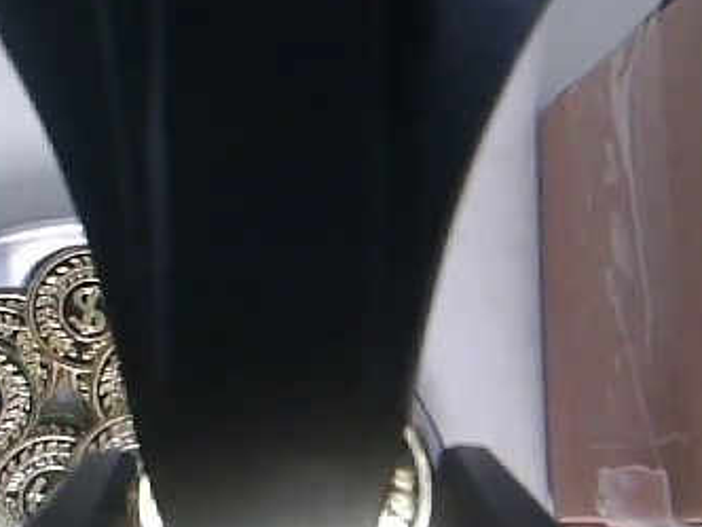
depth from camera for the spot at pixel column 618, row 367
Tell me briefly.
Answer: The camera is 28.8 cm from the spot at pixel column 618, row 367.
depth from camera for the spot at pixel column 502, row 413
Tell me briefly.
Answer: The camera is 32.4 cm from the spot at pixel column 502, row 413.
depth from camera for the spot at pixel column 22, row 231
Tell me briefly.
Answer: The camera is 28.2 cm from the spot at pixel column 22, row 231.
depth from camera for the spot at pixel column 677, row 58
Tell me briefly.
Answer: The camera is 27.3 cm from the spot at pixel column 677, row 58.
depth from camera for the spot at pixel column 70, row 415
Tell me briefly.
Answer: The camera is 28.4 cm from the spot at pixel column 70, row 415.
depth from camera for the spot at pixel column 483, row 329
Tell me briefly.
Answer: The camera is 32.7 cm from the spot at pixel column 483, row 329.
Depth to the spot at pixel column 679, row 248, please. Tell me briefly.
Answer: It's 26.6 cm away.
